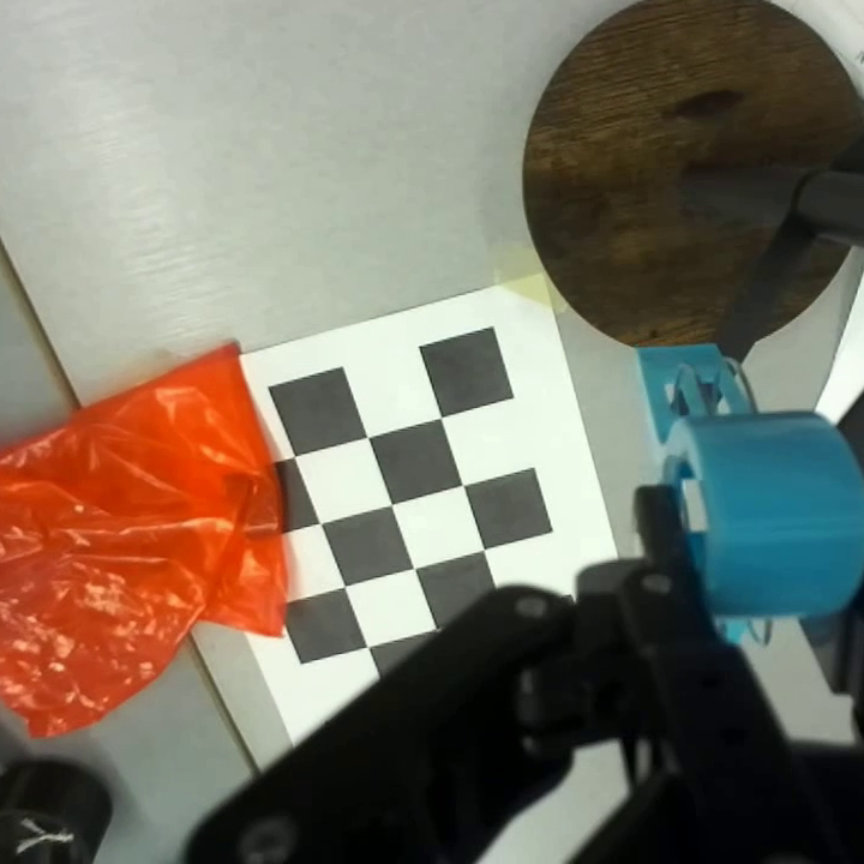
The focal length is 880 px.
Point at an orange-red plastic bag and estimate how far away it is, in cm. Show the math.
Pixel: (119, 541)
Edges: (39, 436), (138, 690)
Size in the image = √((138 - 39)² + (690 - 436)²) = 273 px
True size ≈ 14.7 cm
Distance = focal length · true size / size in the image = 880 · 14.7 / 273 = 47.4 cm
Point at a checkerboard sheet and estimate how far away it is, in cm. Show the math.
Pixel: (418, 480)
Edges: (287, 542), (591, 459)
Size in the image = √((591 - 287)² + (542 - 459)²) = 315 px
True size ≈ 17.1 cm
Distance = focal length · true size / size in the image = 880 · 17.1 / 315 = 47.8 cm
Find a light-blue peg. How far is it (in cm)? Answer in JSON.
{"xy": [784, 517], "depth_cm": 13.3}
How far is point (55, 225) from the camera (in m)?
0.420
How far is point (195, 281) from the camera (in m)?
0.432
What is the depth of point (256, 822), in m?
0.084
